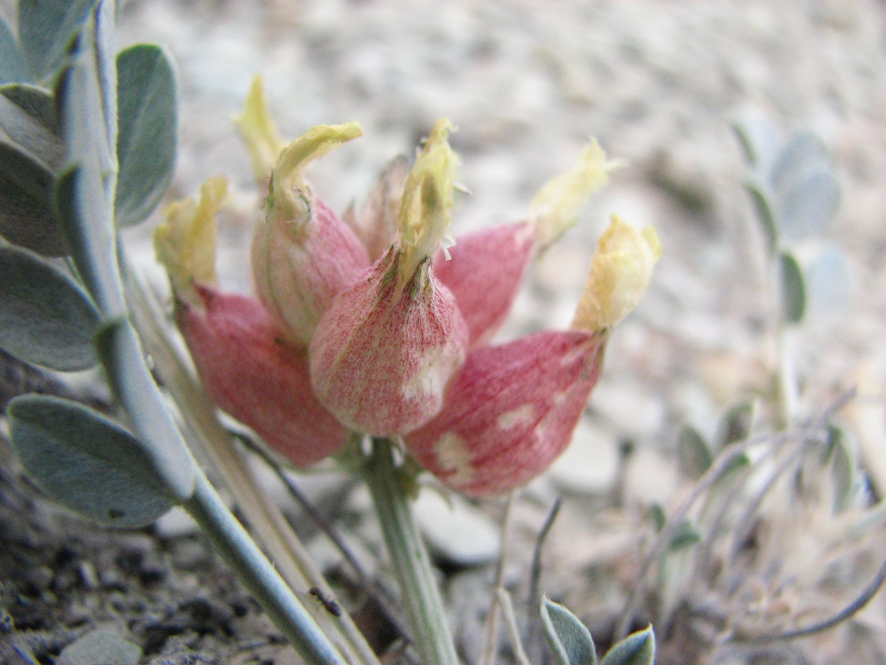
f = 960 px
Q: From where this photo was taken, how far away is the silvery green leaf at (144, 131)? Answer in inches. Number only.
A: 3.0
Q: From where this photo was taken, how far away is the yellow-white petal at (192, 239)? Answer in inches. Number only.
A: 3.1
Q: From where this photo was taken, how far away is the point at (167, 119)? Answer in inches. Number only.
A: 3.0
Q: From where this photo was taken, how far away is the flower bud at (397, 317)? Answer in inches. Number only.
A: 2.8
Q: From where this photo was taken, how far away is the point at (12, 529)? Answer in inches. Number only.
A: 3.2
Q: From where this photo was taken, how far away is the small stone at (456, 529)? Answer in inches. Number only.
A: 4.2
